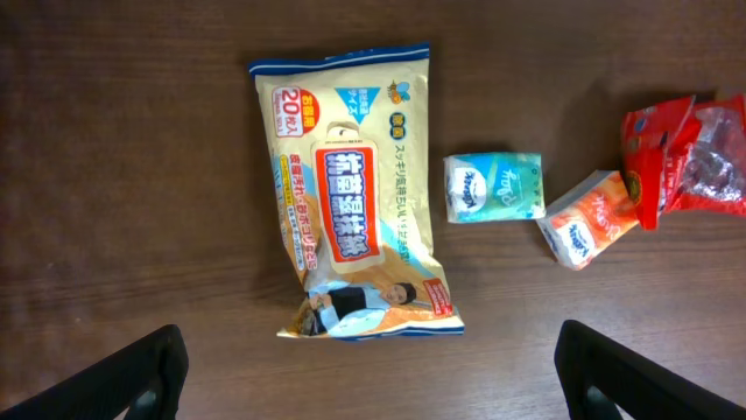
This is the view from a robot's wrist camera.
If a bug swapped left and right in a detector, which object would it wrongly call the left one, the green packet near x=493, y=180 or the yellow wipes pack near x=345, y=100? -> the green packet
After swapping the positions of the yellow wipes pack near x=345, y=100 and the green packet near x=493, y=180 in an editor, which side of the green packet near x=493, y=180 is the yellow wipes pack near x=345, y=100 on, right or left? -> right
